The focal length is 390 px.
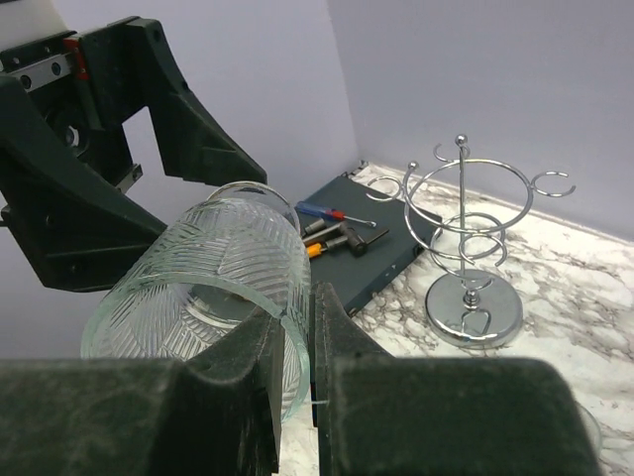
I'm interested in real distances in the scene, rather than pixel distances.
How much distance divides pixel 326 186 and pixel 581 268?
0.521 m

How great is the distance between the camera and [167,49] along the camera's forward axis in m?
0.241

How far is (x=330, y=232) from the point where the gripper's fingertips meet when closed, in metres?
0.597

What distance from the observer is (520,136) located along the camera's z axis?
68.9cm

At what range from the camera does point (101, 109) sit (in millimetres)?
215

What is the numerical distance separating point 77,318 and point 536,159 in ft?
2.878

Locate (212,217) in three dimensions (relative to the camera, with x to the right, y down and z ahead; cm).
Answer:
(-4.1, -0.9, 14.9)

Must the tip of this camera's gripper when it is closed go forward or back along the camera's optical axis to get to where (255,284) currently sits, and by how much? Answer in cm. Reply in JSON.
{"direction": "back", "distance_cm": 3.1}

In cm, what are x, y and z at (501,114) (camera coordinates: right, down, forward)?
(32.5, -22.6, 68.9)

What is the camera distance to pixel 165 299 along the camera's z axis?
0.153 metres

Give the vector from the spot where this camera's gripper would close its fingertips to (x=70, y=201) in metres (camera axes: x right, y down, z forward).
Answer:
(-0.107, -0.037, 0.025)

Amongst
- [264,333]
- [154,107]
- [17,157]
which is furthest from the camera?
[154,107]

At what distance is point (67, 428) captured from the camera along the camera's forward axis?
3.0cm

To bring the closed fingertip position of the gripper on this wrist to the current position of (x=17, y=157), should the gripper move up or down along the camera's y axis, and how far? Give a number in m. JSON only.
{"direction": "up", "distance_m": 0.052}

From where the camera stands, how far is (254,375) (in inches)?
2.69

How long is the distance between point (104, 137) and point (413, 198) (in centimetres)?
71.6

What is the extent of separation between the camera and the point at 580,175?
0.650m

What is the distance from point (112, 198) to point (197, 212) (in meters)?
0.050

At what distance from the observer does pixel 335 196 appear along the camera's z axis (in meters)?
0.858

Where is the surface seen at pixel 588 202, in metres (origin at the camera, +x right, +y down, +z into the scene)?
(0.467, -0.066, 0.667)

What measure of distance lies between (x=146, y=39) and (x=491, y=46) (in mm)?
594

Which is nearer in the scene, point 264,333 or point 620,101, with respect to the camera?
point 264,333

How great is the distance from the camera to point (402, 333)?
621 mm

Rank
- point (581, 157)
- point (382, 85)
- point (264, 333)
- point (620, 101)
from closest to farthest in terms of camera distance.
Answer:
point (264, 333)
point (620, 101)
point (581, 157)
point (382, 85)

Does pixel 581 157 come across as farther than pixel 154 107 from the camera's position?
Yes

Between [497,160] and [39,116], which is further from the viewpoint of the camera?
[497,160]

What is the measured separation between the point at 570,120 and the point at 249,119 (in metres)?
0.572
